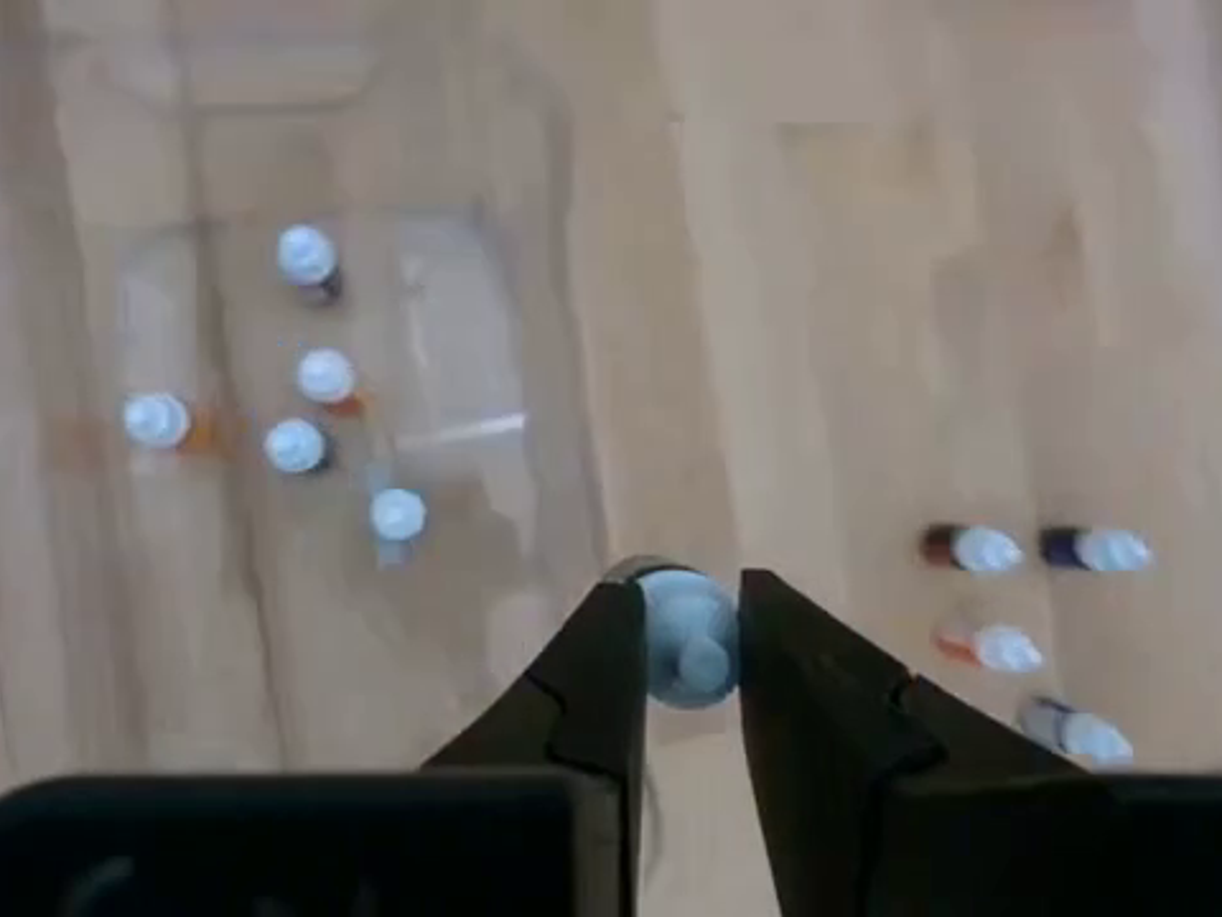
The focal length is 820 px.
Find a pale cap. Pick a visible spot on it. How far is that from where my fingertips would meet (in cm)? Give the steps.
Where the fingertips would meet: pixel (686, 604), depth ~ 10.9 cm
Pale cap: pixel (686, 627), depth ~ 10.2 cm
Forward = object depth - fingertip depth = 10.2 - 10.9 = -0.7 cm
Right of the fingertips ~ -0.1 cm
Down from the fingertips ~ 0.2 cm
Distance = sqrt(forward**2 + right**2 + down**2) = sqrt((-0.7)**2 + (-0.1)**2 + 0.2**2) = 0.7 cm
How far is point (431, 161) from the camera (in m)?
0.326
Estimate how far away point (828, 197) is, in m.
0.356
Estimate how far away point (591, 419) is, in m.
0.332
